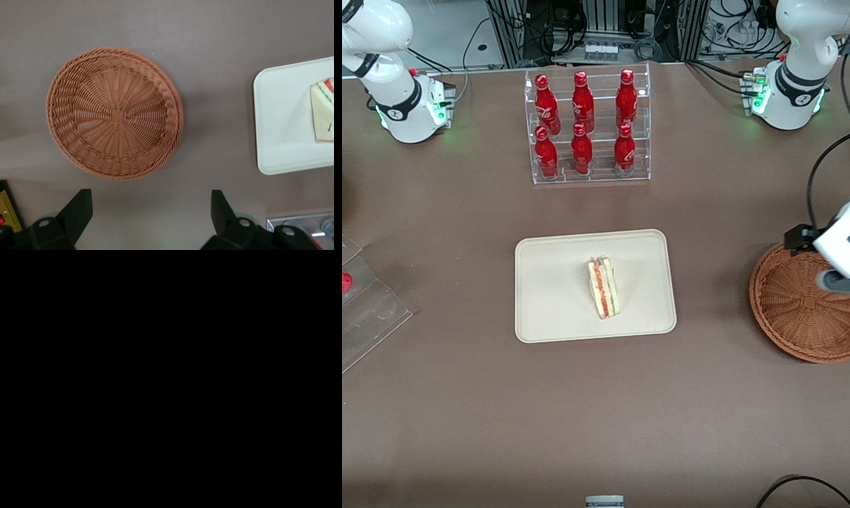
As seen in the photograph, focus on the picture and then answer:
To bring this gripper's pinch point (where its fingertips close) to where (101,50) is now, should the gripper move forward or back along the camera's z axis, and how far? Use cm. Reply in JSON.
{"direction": "forward", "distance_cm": 22.0}

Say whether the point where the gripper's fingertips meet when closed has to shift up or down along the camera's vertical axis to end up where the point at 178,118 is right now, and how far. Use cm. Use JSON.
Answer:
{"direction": "up", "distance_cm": 7.2}

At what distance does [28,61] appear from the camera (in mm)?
449

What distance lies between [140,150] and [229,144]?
22.1 centimetres

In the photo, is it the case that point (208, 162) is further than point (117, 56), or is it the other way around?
point (208, 162)

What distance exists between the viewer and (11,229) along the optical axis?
12.6 centimetres

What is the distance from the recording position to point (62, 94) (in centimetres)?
42.9

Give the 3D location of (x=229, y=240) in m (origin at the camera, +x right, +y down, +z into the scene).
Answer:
(0.026, 0.048, 0.086)

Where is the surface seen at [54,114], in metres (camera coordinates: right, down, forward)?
(-0.246, -0.028, 0.432)

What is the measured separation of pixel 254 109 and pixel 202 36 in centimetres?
20.3

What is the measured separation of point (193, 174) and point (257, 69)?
0.296 meters

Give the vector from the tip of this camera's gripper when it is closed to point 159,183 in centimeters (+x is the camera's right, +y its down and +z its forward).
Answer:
(-1.2, 9.5, 37.5)

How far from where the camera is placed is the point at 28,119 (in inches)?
19.27

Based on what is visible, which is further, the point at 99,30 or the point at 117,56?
the point at 99,30

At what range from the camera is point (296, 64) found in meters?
0.442

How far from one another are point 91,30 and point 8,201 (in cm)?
49.5

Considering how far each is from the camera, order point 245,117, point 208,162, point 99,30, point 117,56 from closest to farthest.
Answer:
point 117,56
point 99,30
point 245,117
point 208,162

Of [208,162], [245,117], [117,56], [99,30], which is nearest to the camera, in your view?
[117,56]

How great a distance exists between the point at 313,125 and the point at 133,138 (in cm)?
43.5

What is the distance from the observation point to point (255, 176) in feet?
1.735

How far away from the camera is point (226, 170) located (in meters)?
0.525

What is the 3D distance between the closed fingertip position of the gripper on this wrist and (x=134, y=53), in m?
0.300

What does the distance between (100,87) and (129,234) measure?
0.430 meters

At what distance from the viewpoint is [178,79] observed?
45.7cm

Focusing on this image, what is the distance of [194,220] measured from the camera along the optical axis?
0.574m

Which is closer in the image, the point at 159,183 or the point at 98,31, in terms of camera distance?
the point at 98,31

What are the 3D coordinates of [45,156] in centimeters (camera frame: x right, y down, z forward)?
(-31.8, 7.6, 51.9)
